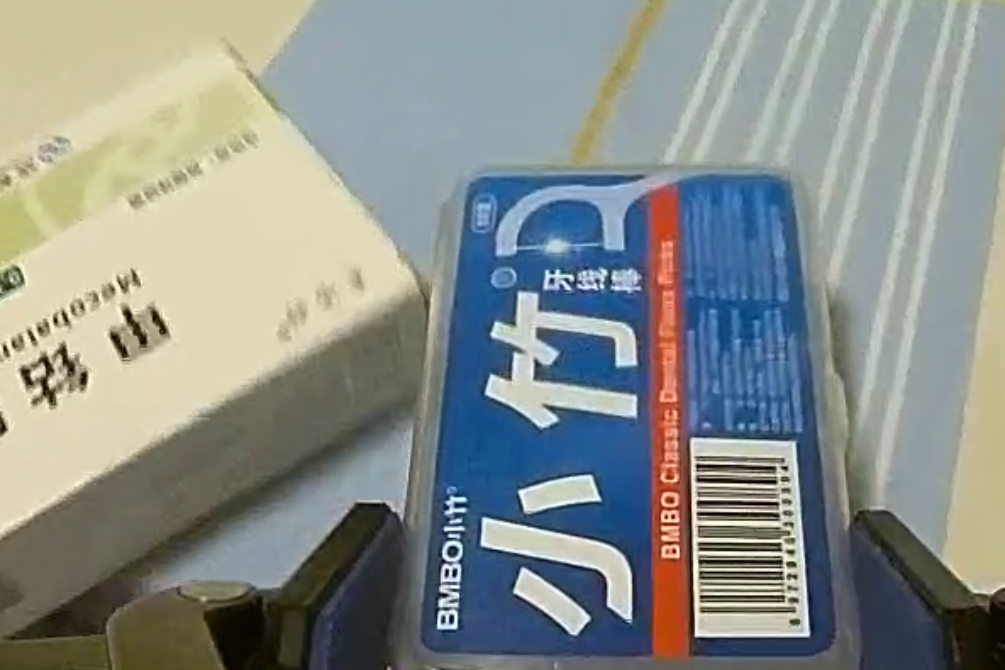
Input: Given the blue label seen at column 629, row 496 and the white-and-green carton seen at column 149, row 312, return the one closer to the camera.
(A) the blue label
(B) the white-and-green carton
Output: A
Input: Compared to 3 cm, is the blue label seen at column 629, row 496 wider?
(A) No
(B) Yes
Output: B
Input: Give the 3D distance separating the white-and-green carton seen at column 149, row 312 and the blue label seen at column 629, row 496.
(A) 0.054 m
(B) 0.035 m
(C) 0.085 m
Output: C
